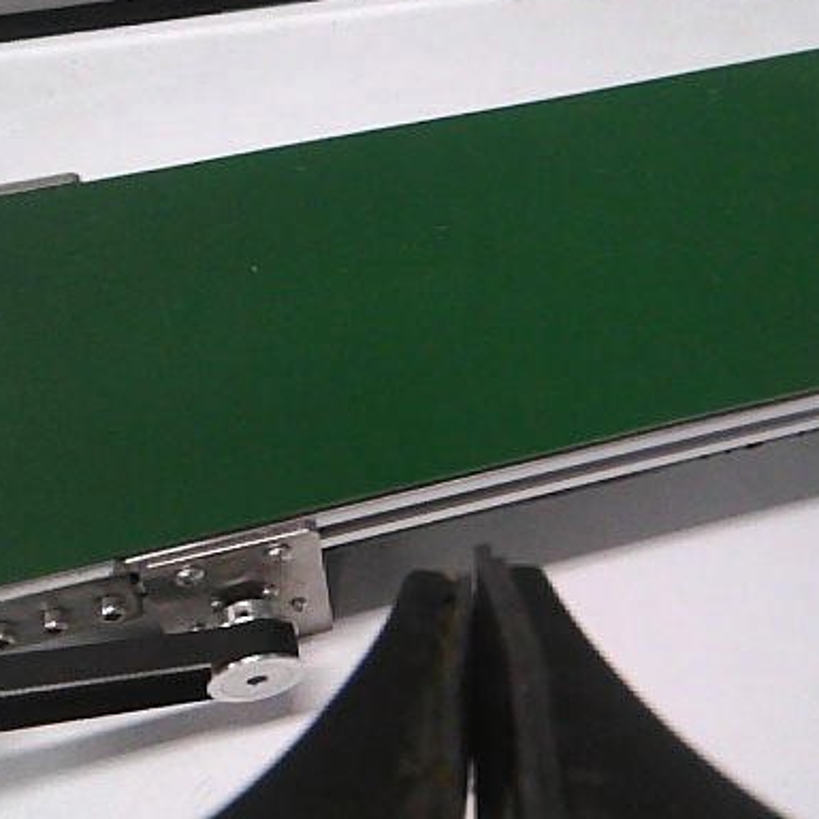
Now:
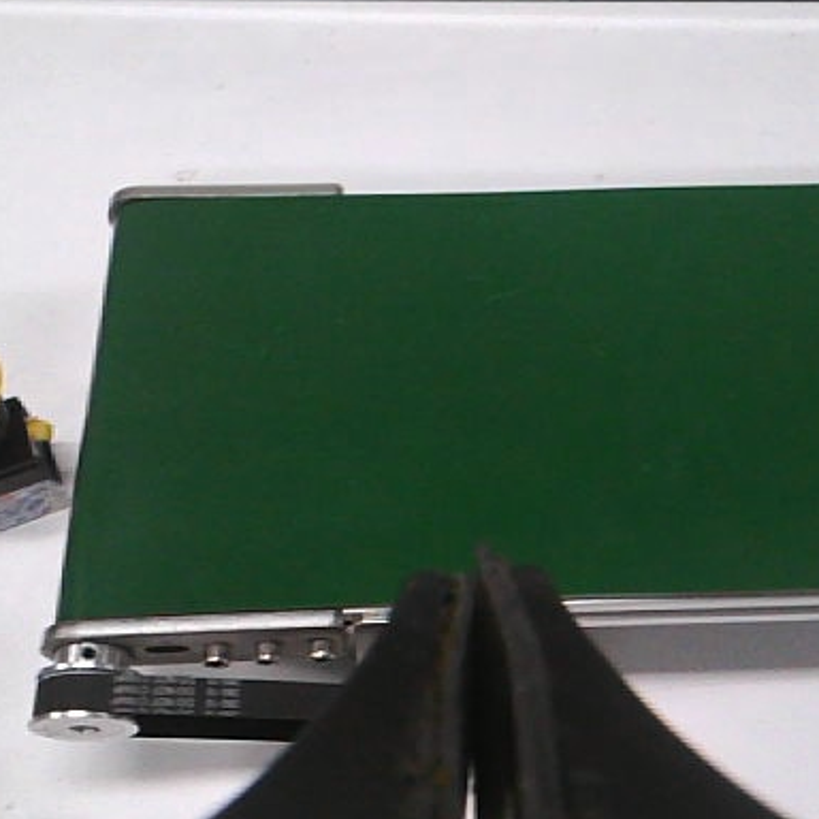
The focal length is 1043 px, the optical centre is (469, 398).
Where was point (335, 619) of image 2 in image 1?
[115, 569]
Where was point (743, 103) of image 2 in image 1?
[485, 68]
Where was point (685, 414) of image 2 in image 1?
[451, 319]
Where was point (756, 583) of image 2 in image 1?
[538, 454]
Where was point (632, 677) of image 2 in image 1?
hidden
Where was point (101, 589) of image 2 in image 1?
out of view
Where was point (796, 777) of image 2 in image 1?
[630, 653]
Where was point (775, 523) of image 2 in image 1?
[549, 398]
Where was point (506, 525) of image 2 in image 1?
[289, 450]
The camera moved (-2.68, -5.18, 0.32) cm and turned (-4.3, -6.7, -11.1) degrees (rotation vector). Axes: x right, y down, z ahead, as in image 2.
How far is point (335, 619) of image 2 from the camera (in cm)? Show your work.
Same point in image 1: (115, 569)
Lens distortion: small
Without the rotation = (115, 569) rotated by (4.3, 6.7, 11.1) degrees = (230, 429)
Shift in y = 429 - 619 = -190 px
Pixels from centre = 429 - 398 = 31 px
Depth = (focal length * move down - pixels from centre * move ahead) / shift = (1043 * (-5.18) - 31 * 0.32) / (-190) = (-5402.74 - 9.92) / (-190) = -5412.66 / (-190) = 28.5 cm
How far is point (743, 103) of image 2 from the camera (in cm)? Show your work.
Same point in image 1: (485, 68)
Lens distortion: small
Without the rotation = (485, 68) rotated by (4.3, 6.7, 11.1) degrees = (683, -3)
Shift in y = -3 - 103 = -106 px
Pixels from centre = -3 - 398 = -401 px
Depth = (focal length * move down - pixels from centre * move ahead) / shift = (1043 * (-5.18) - (-401) * 0.32) / (-106) = (-5402.74 - (-128.32)) / (-106) = -5274.42 / (-106) = 49.8 cm
